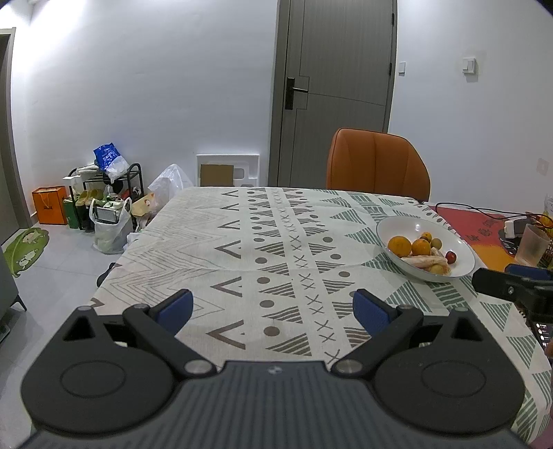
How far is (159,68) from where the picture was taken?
146.6cm

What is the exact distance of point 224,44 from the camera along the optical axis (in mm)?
1433

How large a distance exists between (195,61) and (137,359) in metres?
1.96

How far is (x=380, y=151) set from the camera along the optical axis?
956 mm

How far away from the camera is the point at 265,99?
65.33 inches

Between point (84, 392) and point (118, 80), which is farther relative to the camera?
point (118, 80)

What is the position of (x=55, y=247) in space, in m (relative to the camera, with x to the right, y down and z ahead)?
(-1.816, 0.138, 1.555)

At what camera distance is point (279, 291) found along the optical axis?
1.155 ft

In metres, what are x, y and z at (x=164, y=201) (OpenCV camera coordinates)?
(-0.794, -0.212, 1.729)

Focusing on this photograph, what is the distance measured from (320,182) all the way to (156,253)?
1.72m

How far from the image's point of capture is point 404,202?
0.68 m

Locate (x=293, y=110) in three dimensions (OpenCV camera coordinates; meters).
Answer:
(0.135, -0.868, 1.702)

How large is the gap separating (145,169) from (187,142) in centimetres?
41.9

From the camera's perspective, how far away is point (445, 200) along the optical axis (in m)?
1.19

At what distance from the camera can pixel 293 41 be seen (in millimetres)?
1449

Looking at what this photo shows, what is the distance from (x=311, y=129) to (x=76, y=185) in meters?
1.98

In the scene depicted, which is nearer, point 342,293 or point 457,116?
point 342,293

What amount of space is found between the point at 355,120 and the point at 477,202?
3.695 ft

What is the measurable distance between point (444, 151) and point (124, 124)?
7.271ft

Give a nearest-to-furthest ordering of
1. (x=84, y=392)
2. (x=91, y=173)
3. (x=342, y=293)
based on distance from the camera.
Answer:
(x=84, y=392) → (x=342, y=293) → (x=91, y=173)

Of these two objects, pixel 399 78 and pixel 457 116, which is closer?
pixel 457 116

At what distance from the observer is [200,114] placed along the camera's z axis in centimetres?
167.8

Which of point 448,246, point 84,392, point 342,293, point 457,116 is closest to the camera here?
point 84,392
